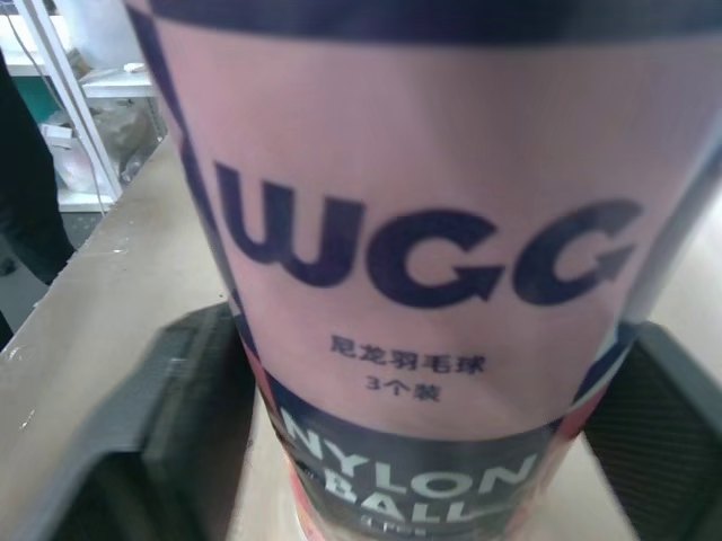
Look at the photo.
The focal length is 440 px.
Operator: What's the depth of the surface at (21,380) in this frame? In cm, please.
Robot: 16.1 cm
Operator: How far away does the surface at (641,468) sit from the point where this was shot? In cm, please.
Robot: 6.4 cm
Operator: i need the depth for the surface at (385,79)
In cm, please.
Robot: 3.4 cm
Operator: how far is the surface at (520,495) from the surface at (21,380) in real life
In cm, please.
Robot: 17.7 cm
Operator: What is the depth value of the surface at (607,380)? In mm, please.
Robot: 62 mm
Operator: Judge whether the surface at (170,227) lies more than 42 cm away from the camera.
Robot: no
